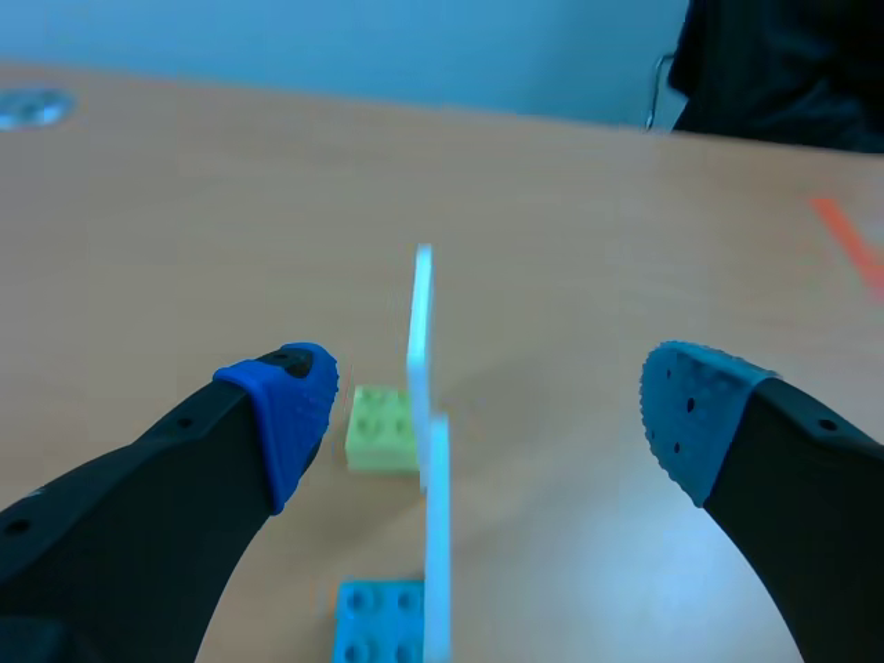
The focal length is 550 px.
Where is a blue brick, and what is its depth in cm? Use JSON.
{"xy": [376, 623], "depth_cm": 18.3}
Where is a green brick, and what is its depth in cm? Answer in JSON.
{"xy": [377, 427], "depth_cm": 23.2}
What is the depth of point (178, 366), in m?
0.28
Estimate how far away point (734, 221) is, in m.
0.41
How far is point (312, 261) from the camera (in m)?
0.35
